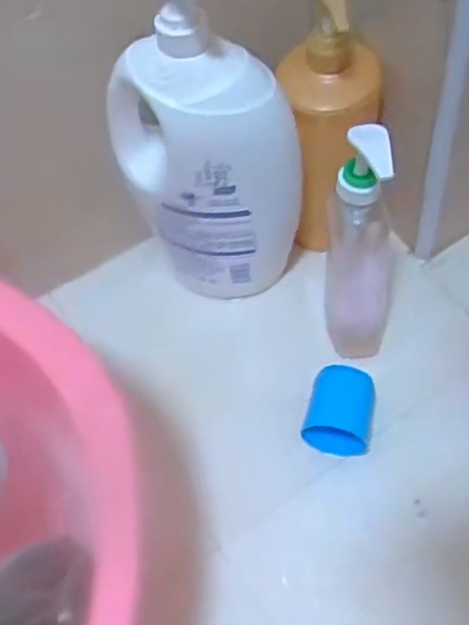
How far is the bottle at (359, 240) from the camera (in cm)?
57.3
